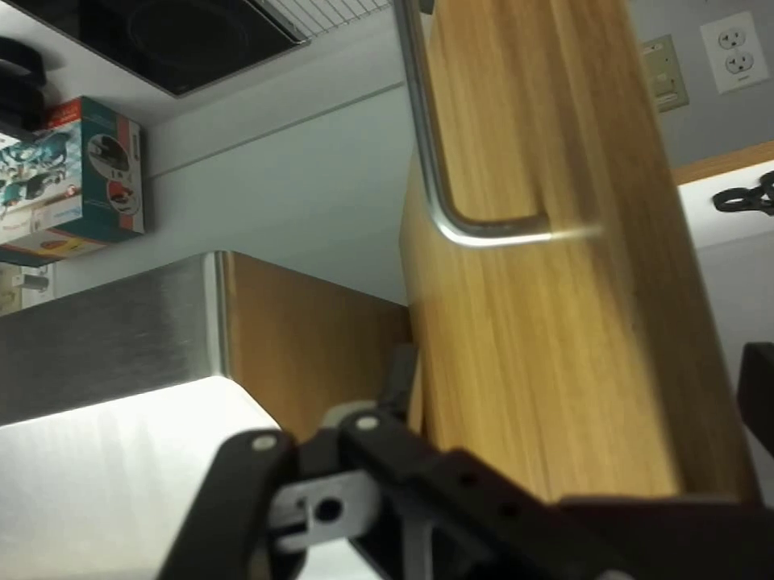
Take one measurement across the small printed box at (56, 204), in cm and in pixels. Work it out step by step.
True size ≈ 22.5 cm
Edges: (49, 128), (62, 259)
Size in pixels = √((62 - 49)² + (259 - 128)²) = 132 px
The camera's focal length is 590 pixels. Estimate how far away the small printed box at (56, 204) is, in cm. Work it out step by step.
Distance from the camera = focal length × true size / size in pixels = 590 × 22.5 / 132 = 100.6 cm
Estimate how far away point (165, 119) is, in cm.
108.5
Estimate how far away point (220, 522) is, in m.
0.089
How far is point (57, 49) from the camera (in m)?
0.880
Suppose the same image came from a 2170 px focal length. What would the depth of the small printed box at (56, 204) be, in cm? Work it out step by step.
Distance from the camera = focal length × true size / size in pixels = 2170 × 22.5 / 132 = 369.9 cm
